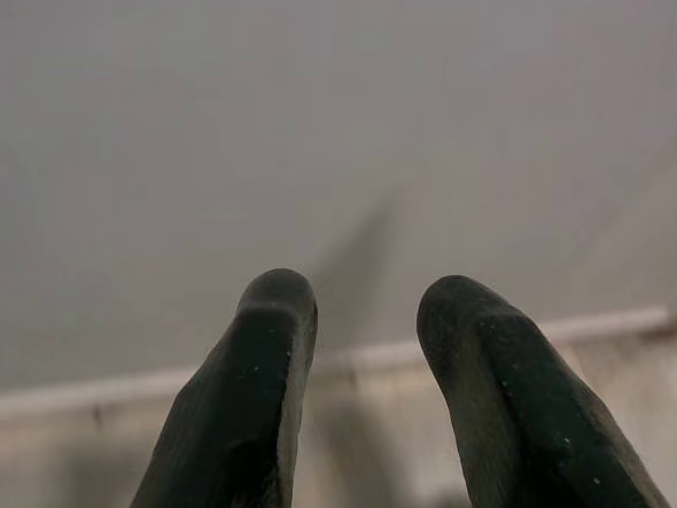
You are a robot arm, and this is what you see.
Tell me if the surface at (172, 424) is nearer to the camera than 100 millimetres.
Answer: yep
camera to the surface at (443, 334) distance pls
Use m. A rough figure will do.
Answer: 0.09 metres
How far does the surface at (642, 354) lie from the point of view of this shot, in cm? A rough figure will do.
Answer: 83 centimetres
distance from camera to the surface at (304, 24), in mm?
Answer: 204 millimetres
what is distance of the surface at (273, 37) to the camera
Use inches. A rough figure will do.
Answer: 8 inches
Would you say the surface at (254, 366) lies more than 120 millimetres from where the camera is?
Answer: nope
